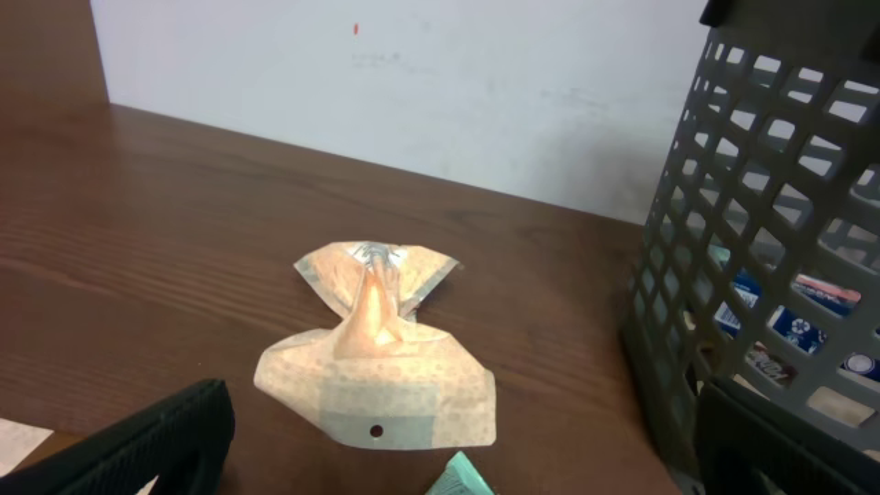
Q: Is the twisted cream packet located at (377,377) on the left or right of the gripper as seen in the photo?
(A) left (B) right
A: A
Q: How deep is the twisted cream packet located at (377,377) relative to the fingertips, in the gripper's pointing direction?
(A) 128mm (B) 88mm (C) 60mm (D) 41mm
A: A
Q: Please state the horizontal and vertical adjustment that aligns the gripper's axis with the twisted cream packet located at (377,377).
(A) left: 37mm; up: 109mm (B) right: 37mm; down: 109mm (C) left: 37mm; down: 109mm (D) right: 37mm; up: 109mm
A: C
